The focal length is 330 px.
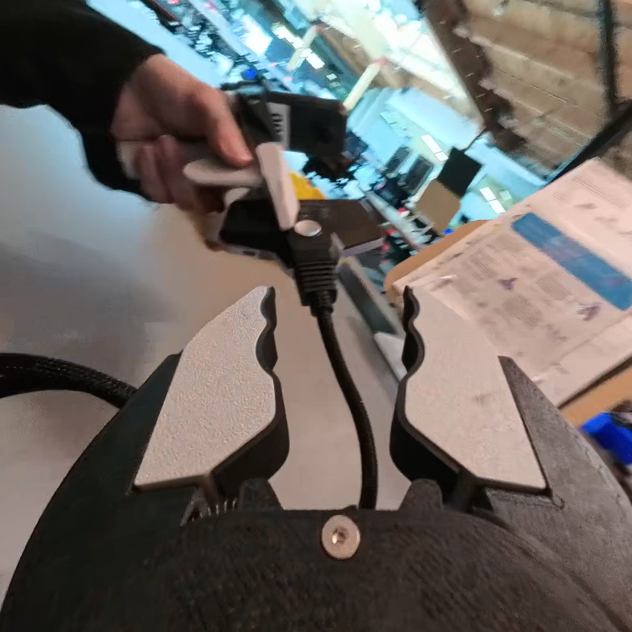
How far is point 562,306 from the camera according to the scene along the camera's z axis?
0.444m

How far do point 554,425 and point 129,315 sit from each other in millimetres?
326

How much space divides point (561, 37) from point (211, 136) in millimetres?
5947

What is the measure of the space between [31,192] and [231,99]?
0.818 feet

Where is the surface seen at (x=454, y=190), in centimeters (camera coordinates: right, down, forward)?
(87.1, -78.3, 194.6)

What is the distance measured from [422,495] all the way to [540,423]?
3.4cm

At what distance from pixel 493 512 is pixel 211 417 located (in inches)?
2.33

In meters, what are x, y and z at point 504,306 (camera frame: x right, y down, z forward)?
(0.289, -0.016, 0.472)

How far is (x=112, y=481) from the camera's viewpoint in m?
0.065

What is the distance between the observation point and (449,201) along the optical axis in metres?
1.965

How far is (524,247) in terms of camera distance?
50.2 centimetres

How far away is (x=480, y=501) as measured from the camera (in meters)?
0.059

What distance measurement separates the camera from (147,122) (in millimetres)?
231

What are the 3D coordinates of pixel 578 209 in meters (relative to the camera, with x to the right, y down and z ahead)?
(0.441, -0.178, 0.507)

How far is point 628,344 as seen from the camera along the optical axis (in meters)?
0.396

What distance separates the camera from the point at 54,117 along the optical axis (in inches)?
18.17

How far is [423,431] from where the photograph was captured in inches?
2.72
